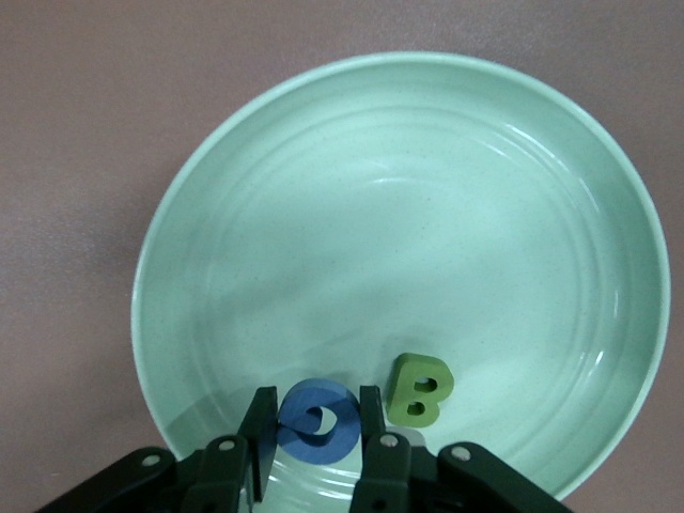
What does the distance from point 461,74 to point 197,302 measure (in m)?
0.127

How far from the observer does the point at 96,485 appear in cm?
9.8

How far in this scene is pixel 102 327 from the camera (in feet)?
0.569

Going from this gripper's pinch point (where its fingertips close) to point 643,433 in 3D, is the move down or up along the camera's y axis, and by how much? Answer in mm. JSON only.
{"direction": "down", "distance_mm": 24}

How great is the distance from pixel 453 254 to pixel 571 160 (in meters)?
0.054

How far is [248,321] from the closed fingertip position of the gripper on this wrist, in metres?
0.045

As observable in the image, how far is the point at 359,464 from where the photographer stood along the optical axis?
18.7 centimetres

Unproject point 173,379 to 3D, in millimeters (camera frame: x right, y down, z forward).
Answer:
(-65, 46, 157)

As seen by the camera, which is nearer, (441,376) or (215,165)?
(215,165)

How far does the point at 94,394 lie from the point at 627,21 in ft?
0.865

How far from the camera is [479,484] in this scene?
0.315 feet

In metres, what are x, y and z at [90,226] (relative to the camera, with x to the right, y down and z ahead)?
(-0.101, -0.013, 0.163)

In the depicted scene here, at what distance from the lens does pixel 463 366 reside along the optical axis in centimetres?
17.9

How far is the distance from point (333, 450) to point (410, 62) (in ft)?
0.444

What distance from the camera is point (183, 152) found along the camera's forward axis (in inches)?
6.24

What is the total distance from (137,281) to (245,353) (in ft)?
0.179

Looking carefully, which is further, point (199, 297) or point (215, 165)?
point (199, 297)

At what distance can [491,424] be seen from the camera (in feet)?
0.611

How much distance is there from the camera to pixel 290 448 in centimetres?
14.9

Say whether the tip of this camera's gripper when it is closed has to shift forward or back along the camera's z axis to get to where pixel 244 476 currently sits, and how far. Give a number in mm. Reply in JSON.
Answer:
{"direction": "back", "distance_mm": 63}

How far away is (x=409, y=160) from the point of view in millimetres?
158

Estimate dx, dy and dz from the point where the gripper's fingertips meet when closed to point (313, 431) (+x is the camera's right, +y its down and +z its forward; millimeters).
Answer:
(0, 3, -15)

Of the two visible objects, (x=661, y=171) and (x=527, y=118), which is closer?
(x=527, y=118)

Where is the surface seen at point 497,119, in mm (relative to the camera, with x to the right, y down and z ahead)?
(55, -50, 148)
